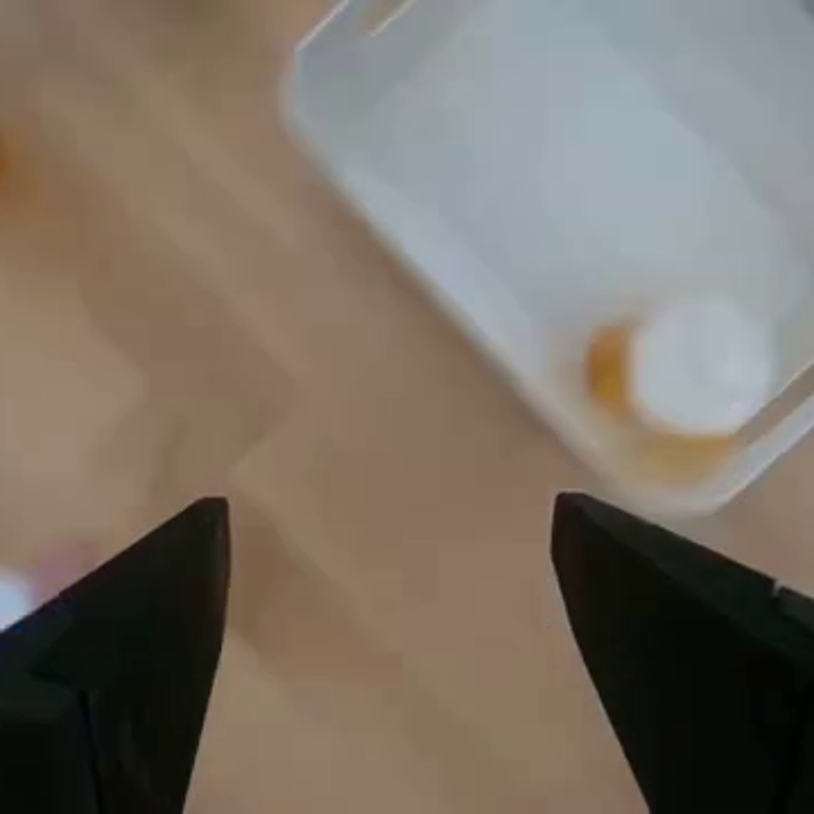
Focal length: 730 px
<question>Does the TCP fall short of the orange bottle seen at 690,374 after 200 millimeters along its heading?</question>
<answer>Nope.</answer>
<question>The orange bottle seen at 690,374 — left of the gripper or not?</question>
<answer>Nope.</answer>
